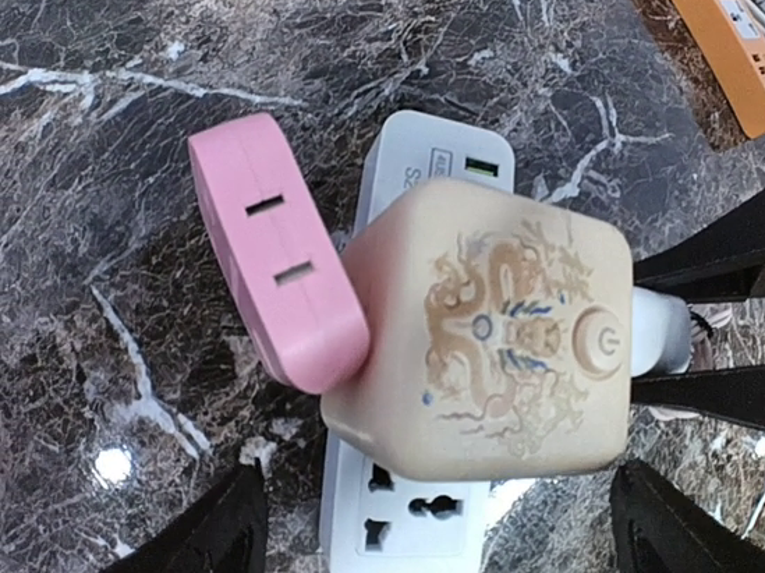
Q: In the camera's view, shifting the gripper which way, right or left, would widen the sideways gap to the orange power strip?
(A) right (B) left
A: (B)
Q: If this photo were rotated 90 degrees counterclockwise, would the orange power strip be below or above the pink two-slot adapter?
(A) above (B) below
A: (A)
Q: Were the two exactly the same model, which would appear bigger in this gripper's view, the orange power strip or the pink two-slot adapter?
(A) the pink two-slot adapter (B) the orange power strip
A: (A)
